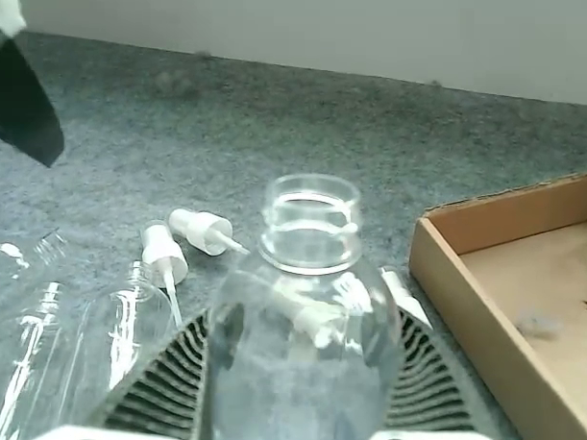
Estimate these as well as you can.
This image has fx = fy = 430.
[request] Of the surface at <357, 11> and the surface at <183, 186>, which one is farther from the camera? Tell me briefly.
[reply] Probably the surface at <357, 11>.
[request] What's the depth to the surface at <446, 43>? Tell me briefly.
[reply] 38.9 cm.
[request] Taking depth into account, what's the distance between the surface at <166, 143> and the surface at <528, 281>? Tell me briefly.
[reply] About 27.7 cm.
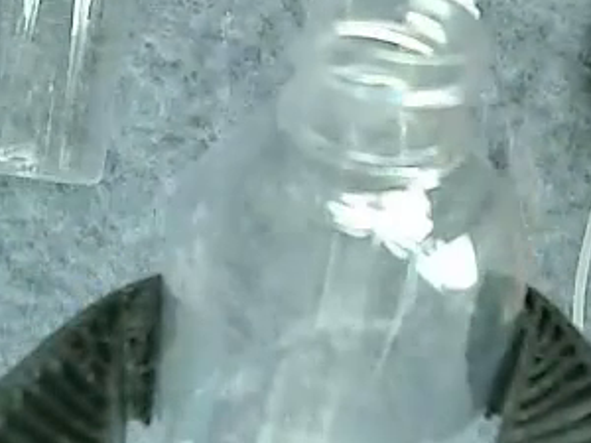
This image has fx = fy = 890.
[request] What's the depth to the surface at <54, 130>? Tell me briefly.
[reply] 26.9 cm.
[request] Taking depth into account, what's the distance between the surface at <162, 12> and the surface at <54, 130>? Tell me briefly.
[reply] About 4.9 cm.
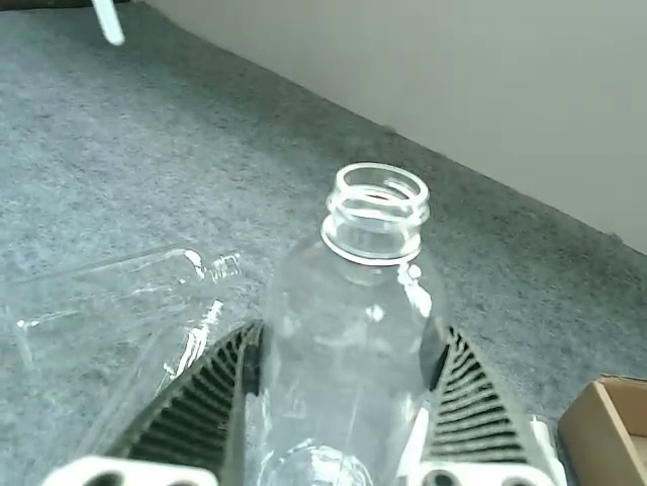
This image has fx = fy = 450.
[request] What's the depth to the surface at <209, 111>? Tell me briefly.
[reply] 44.8 cm.
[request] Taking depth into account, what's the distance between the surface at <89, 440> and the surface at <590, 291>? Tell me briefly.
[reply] About 34.9 cm.
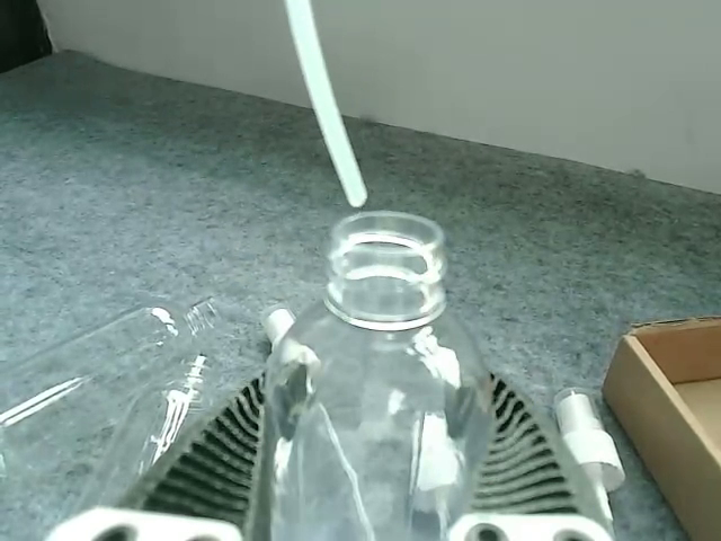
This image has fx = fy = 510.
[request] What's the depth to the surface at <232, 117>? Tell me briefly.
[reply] 49.6 cm.
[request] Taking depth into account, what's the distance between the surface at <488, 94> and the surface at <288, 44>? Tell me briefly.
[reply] About 20.0 cm.
